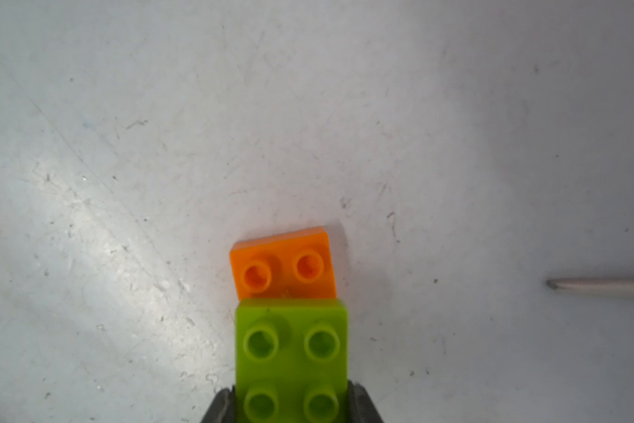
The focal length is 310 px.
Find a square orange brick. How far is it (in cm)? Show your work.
Pixel: (282, 264)
Opposite edges: (234, 277), (331, 262)
Span in pixels = sqrt((331 - 234)^2 + (277 - 262)^2) = 98 px
True span ≈ 3.1 cm
Depth = focal length * true span / span in pixels = 310 * 3.1 / 98 = 9.8 cm
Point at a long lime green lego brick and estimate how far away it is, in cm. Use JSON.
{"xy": [292, 365], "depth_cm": 8.2}
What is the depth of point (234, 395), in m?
0.09
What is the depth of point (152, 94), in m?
0.10
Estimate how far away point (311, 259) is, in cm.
9.7
